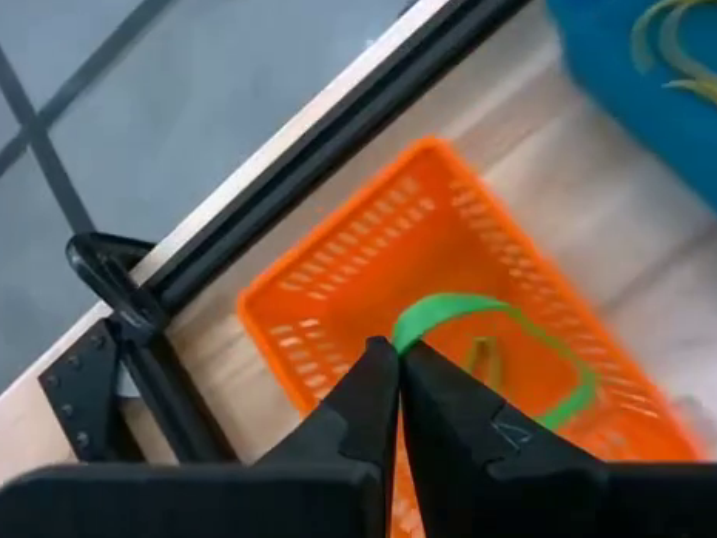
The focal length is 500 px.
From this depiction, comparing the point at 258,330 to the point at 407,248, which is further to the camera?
the point at 407,248

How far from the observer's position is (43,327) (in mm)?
1429

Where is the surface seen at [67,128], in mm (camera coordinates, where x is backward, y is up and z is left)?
(-1452, 413, 859)

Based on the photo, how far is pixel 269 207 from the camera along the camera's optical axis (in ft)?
0.85

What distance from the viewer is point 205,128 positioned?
1.29 metres

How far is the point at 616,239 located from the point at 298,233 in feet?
0.51

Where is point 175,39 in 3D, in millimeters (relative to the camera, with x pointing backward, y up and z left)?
(-1348, 625, 500)

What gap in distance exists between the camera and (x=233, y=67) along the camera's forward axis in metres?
1.28

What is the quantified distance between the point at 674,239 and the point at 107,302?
0.28 m

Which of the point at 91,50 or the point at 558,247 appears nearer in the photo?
the point at 558,247

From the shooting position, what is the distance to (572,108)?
0.768 feet

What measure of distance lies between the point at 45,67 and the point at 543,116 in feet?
5.66

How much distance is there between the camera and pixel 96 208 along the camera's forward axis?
1.40 meters

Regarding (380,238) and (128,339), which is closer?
(380,238)

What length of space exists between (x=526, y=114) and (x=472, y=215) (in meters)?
0.06

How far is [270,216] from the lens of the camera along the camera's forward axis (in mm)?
264

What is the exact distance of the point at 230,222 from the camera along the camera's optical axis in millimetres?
270

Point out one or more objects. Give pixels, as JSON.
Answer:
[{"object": "orange basket", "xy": [441, 330]}, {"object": "green rubber band", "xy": [495, 338]}]
